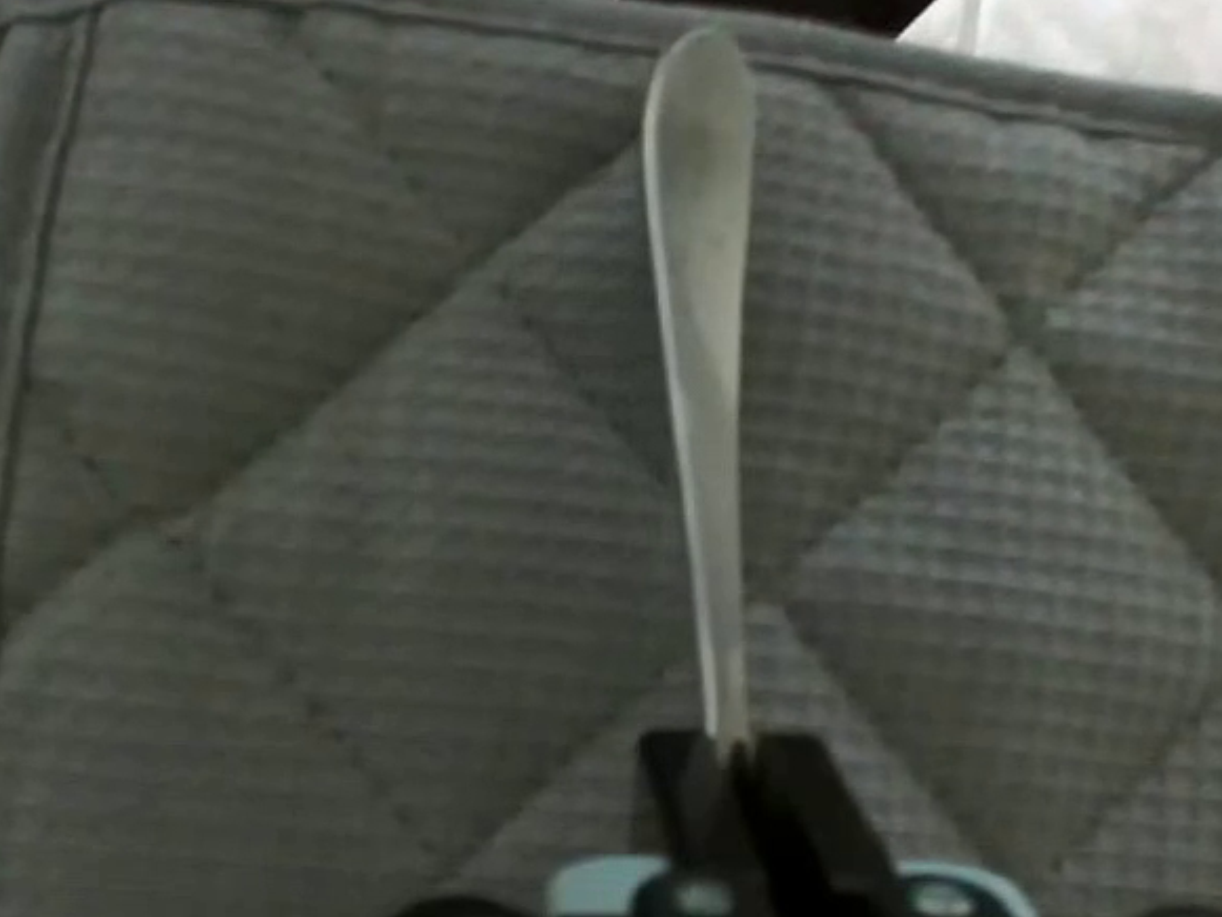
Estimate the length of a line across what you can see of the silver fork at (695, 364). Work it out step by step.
Actual span ~ 7.1 cm
Edge pixels: (693, 619), (699, 28)
Apparent span = sqrt((699 - 693)**2 + (619 - 28)**2) = 591 px
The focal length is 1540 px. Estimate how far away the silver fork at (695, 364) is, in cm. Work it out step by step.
Distance from the camera = focal length * actual span / apparent span = 1540 * 7.1 / 591 = 18.5 cm
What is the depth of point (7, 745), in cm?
17.4
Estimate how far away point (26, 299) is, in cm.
17.8
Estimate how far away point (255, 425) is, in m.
0.181
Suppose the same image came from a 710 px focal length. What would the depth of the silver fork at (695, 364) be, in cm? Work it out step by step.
Distance from the camera = focal length * actual span / apparent span = 710 * 7.1 / 591 = 8.5 cm
